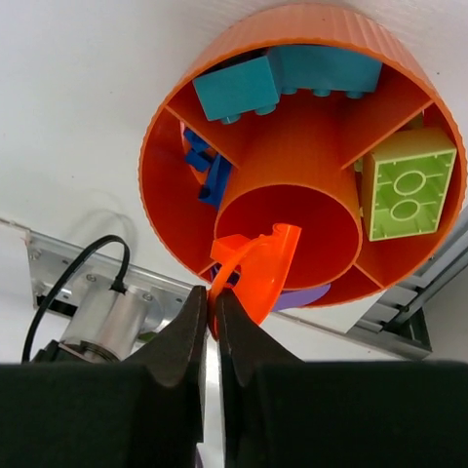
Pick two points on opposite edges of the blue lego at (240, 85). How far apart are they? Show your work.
Real size ≈ 1.9 cm
Opposite edges: (233, 64), (249, 110)
Size in the image = √((249 - 233)² + (110 - 64)²) = 49 px
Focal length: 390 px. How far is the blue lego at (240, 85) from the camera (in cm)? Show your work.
Depth = focal length × real size / size in the image = 390 × 1.9 / 49 = 15.1 cm
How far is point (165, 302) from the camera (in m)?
0.38
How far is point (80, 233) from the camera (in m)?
0.36
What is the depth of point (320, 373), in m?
0.03
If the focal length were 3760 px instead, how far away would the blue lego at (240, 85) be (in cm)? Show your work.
Depth = focal length × real size / size in the image = 3760 × 1.9 / 49 = 145.8 cm
